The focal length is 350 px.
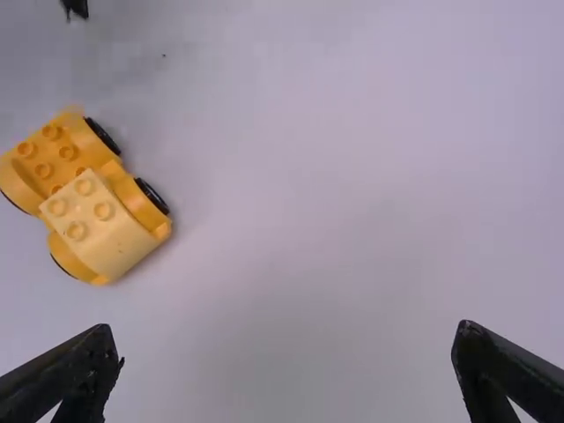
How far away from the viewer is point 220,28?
0.23 metres

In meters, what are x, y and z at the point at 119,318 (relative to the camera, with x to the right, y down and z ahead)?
(-0.096, 0.060, 0.201)

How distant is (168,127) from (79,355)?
16.9 cm

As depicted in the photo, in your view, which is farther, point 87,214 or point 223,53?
point 223,53

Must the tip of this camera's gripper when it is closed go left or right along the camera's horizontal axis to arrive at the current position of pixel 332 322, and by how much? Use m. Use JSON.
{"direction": "right", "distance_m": 0.029}

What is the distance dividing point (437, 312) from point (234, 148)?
16.2 centimetres

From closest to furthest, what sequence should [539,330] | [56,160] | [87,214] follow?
[87,214]
[56,160]
[539,330]

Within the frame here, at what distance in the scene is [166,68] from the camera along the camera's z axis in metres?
0.23

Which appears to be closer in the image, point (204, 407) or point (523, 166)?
point (204, 407)

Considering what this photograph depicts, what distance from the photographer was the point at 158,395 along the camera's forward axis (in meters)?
0.20

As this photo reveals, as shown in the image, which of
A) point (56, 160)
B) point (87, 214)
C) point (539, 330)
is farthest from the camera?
point (539, 330)

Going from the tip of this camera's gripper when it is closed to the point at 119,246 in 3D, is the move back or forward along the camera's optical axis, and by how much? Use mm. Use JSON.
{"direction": "forward", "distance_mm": 81}

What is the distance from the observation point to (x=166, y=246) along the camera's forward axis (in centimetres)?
20.9

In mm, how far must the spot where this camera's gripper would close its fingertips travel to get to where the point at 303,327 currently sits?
116

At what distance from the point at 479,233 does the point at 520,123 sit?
8.4 cm

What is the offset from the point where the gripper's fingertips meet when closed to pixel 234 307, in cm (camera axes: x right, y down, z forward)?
(-2.9, 2.0, 11.0)

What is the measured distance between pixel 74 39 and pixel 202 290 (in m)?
0.19

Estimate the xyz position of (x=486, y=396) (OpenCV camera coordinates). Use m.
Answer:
(0.048, 0.043, 0.082)

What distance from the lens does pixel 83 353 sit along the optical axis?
0.08 meters

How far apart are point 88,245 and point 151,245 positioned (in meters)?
0.03

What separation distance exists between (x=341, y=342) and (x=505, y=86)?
0.679 ft

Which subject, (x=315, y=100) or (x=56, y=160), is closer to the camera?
(x=56, y=160)

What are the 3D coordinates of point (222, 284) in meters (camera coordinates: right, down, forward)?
(-0.036, 0.041, 0.207)

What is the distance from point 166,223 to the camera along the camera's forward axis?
195 mm

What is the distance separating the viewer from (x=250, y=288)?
0.21 metres

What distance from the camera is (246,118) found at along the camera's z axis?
0.22m

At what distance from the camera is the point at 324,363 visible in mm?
203
